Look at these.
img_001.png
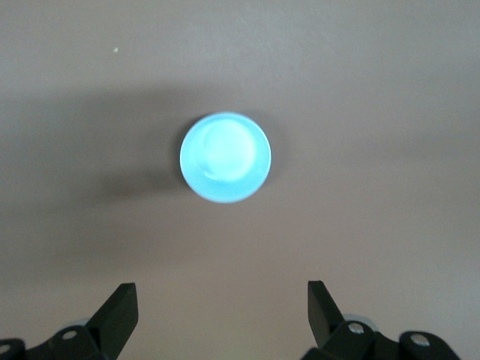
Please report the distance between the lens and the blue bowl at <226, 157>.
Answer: I'd estimate 414 mm.
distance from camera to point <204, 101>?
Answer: About 394 mm from the camera.
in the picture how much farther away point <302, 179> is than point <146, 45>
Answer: About 88 mm further away.
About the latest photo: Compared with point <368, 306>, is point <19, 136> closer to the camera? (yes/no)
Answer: yes
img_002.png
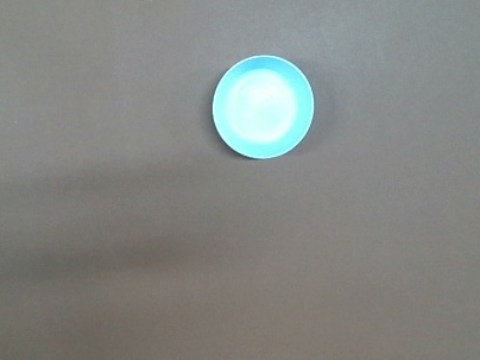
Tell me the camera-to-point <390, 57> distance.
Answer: The depth is 593 mm.
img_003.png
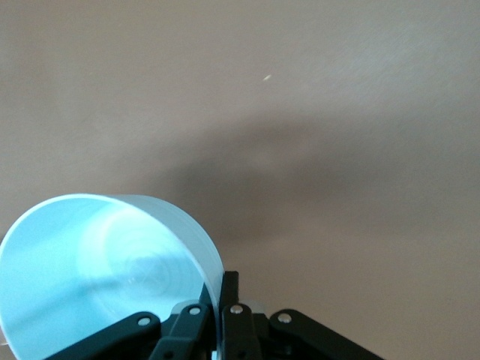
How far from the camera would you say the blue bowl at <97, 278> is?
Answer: Maybe 185 mm.
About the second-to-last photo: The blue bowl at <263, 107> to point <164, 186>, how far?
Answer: Somewhere around 164 mm.
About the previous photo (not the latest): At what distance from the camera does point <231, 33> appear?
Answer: Depth: 585 mm.
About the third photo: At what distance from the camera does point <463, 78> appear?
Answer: I'd estimate 251 mm.
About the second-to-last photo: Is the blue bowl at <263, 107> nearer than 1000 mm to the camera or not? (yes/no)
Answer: yes
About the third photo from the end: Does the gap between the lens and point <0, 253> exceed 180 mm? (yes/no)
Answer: yes
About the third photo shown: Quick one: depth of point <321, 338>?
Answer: I'd estimate 97 mm.
